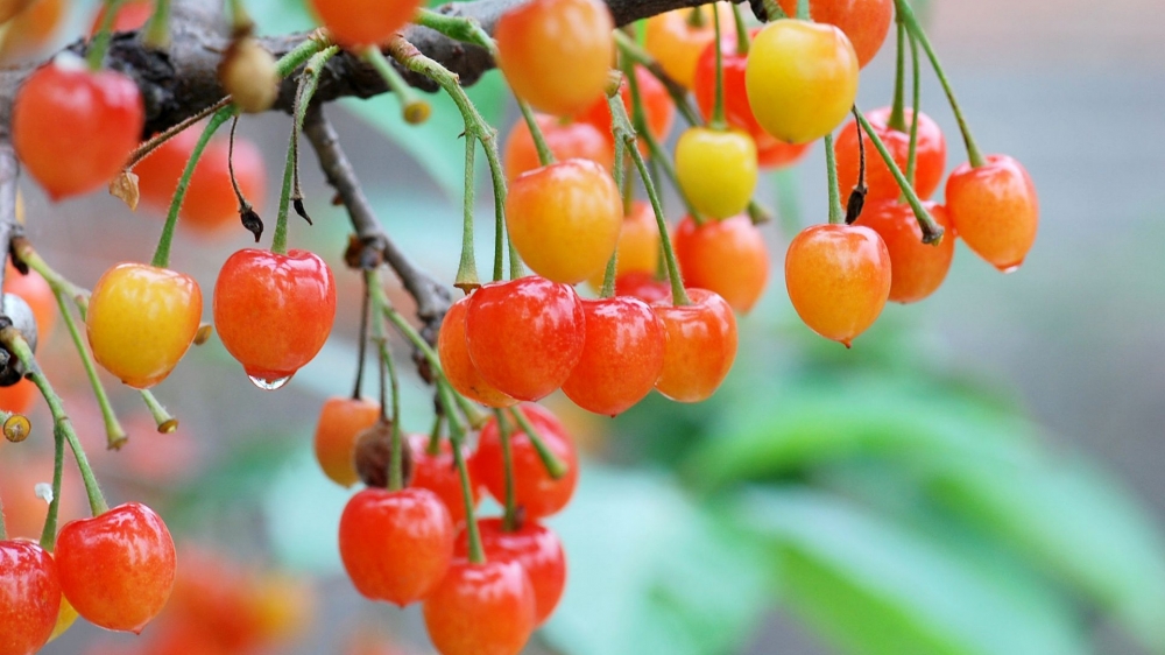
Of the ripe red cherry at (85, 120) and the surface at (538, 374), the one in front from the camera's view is the ripe red cherry at (85, 120).
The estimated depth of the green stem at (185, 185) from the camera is 30.3 cm.
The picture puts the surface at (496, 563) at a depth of 37.1 cm.
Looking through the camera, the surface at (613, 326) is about 30.9 cm away.
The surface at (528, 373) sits 29.8 cm from the camera.
